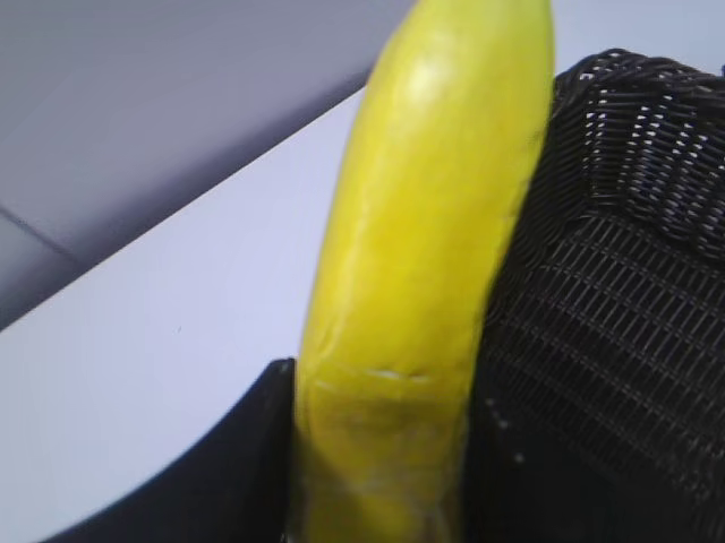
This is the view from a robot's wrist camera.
In camera coordinates, pixel (x=366, y=428) has a depth of 9 cm.
Measured from the camera, pixel (x=165, y=457) is 35 cm away.
The Euclidean distance from pixel (x=366, y=428) to pixel (x=254, y=433) measures 2 cm.
